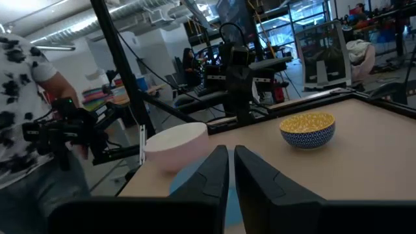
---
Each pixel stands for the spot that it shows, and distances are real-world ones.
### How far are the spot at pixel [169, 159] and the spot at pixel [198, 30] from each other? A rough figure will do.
The actual distance between the spot at pixel [169, 159] and the spot at pixel [198, 30] is close to 4521 mm.

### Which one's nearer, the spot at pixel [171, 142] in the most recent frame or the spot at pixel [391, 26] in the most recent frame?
Out of the spot at pixel [171, 142] in the most recent frame and the spot at pixel [391, 26] in the most recent frame, closest to the camera is the spot at pixel [171, 142] in the most recent frame.

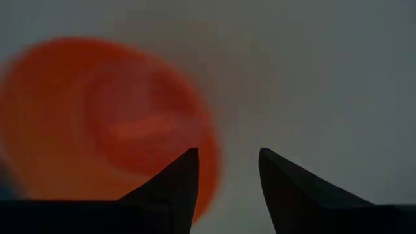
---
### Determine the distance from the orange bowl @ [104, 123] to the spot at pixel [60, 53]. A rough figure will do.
The estimated distance from the spot at pixel [60, 53] to the orange bowl @ [104, 123] is 54 mm.

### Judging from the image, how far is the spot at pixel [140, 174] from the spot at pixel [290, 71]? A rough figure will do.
Taking depth into account, the spot at pixel [140, 174] and the spot at pixel [290, 71] are 124 mm apart.

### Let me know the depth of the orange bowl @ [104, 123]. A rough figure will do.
The distance between the lens and the orange bowl @ [104, 123] is 148 mm.

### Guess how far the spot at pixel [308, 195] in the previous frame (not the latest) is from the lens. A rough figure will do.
The depth of the spot at pixel [308, 195] in the previous frame (not the latest) is 60 mm.

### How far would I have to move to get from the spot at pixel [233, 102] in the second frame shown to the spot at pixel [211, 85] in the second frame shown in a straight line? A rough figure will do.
A string stretched from the spot at pixel [233, 102] in the second frame shown to the spot at pixel [211, 85] in the second frame shown would measure 19 mm.

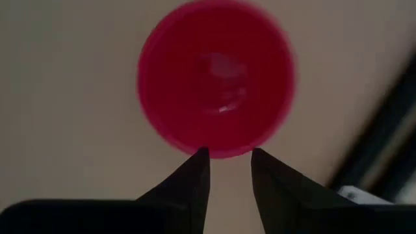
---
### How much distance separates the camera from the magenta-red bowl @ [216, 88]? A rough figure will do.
Relative to the camera, the magenta-red bowl @ [216, 88] sits at a depth of 186 mm.

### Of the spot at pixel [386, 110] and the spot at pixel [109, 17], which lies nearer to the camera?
In the depth comparison of the spot at pixel [386, 110] and the spot at pixel [109, 17], the closer one is the spot at pixel [109, 17].

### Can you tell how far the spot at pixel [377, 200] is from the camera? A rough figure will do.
The spot at pixel [377, 200] lies at roughly 241 mm from the camera.

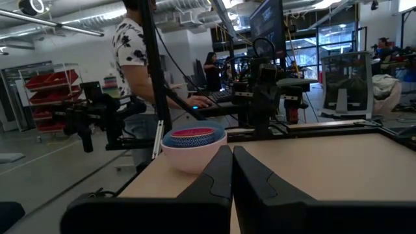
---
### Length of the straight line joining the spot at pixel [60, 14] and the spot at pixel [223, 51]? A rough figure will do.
Between the spot at pixel [60, 14] and the spot at pixel [223, 51], the distance is 3282 mm.

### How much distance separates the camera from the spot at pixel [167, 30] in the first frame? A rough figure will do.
The distance between the camera and the spot at pixel [167, 30] in the first frame comes out to 4542 mm.

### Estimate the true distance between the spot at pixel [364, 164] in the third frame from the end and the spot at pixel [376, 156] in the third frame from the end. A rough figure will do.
The actual distance between the spot at pixel [364, 164] in the third frame from the end and the spot at pixel [376, 156] in the third frame from the end is close to 8 mm.

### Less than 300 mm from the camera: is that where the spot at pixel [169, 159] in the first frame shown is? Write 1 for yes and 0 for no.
0

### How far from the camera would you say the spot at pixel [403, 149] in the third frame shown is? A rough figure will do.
From where the picture was taken, the spot at pixel [403, 149] in the third frame shown is about 235 mm away.

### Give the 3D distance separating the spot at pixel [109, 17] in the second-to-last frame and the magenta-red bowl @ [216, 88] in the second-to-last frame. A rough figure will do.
Taking depth into account, the spot at pixel [109, 17] in the second-to-last frame and the magenta-red bowl @ [216, 88] in the second-to-last frame are 113 mm apart.

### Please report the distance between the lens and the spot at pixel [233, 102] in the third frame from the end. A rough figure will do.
From the lens, the spot at pixel [233, 102] in the third frame from the end is about 137 mm away.

